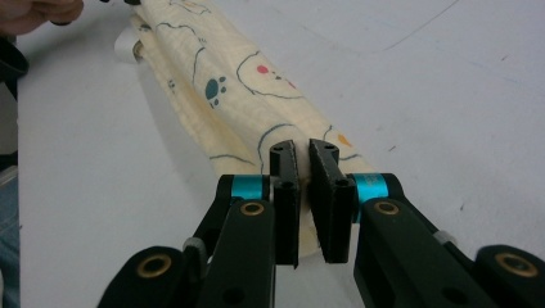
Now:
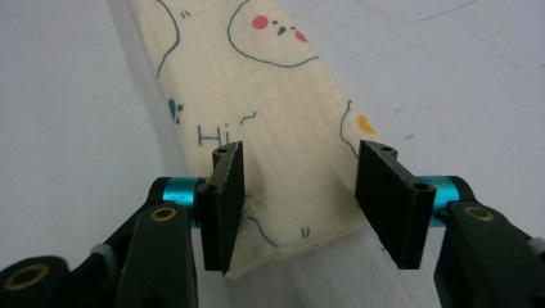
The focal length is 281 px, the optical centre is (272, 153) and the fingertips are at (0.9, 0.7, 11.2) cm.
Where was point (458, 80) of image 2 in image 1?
[427, 90]
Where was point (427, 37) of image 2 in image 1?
[395, 61]
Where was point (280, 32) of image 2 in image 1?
[277, 78]
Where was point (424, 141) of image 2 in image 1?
[405, 149]
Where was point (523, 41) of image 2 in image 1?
[482, 42]
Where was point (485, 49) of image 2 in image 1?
[448, 58]
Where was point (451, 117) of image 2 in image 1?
[426, 123]
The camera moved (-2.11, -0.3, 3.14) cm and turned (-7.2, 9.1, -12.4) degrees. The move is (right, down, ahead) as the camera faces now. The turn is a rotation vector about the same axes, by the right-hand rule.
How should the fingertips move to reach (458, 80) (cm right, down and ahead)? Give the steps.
In image 1: (427, 90)
Lens distortion: small
With the camera's turn undone = (427, 90) rotated by (7.2, -9.1, 12.4) degrees = (390, 87)
Disparity in x = 390 - 458 = -68 px
Pixels from centre = 390 - 272 = 118 px
Depth = (focal length * move right - pixels from centre * move ahead) / disparity = (281 * (-2.11) - 118 * 3.14) / (-68) = (-592.91 - 370.52) / (-68) = -963.43 / (-68) = 14.2 cm
Right of the camera = (x - centre x) * depth / focal length = (458 - 272) * 14.2 / 281 = 9.4 cm
Down from the camera = (y - centre y) * depth / focal length = (80 - 153) * 14.2 / 281 = -3.7 cm
From the fingertips = (right, down, depth) - fingertips = (9.4, -3.7, 14.2) - (0.9, 0.7, 11.2) = (8.5, -4.4, 3.0) cm
Would the fingertips close on that exact spot? no
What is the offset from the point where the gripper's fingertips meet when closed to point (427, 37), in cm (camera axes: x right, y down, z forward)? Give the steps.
In image 1: (395, 61)
Lens distortion: small
With the camera's turn undone = (395, 61) rotated by (7.2, -9.1, 12.4) degrees = (369, 51)
Disparity in x = 369 - 427 = -58 px
Pixels from centre = 369 - 272 = 97 px
Depth = (focal length * move right - pixels from centre * move ahead) / disparity = (281 * (-2.11) - 97 * 3.14) / (-58) = (-592.91 - 304.58) / (-58) = -897.49 / (-58) = 15.5 cm
Right of the camera ~ 8.7 cm
Down from the camera ~ -6.5 cm
From the fingertips = (right, down, depth) - fingertips = (8.7, -6.5, 15.5) - (0.9, 0.7, 11.2) = (7.8, -7.2, 4.3) cm
Would the fingertips close on that exact spot? no
